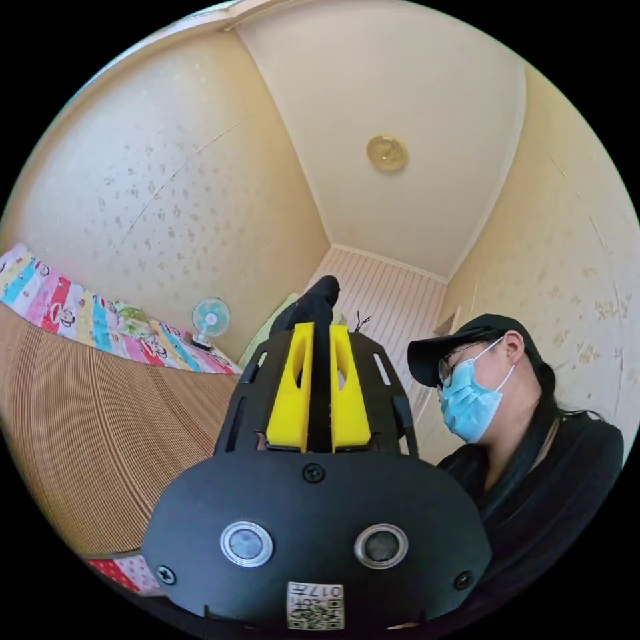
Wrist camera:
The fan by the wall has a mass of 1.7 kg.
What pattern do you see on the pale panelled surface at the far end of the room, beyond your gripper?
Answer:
Striped
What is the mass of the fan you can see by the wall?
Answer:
The fan has a mass of 1.7 kg.
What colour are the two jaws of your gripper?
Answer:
Yellow
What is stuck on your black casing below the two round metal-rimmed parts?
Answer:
A white label with a QR code is stuck below them.
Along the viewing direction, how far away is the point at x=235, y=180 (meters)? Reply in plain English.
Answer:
It's about 1.81 metres away.
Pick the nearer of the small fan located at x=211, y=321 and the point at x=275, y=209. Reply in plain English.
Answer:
Pretty sure it's the small fan located at x=211, y=321.
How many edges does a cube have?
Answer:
Twelve edges
